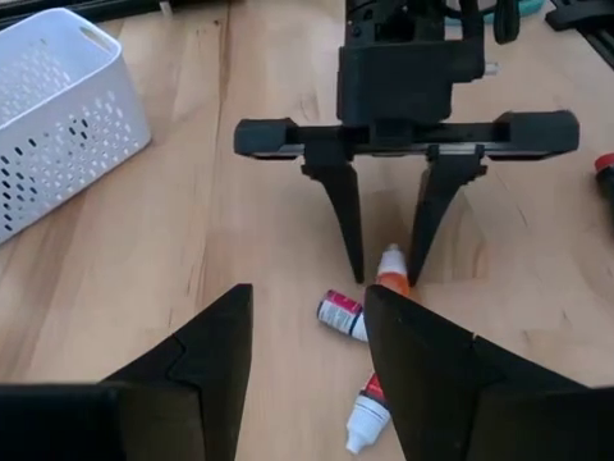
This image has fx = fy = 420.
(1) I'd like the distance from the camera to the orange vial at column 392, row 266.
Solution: 25.1 cm
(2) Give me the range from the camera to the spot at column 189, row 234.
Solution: 30.0 cm
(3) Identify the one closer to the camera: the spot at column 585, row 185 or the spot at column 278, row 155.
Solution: the spot at column 278, row 155
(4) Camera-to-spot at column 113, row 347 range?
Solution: 25.3 cm
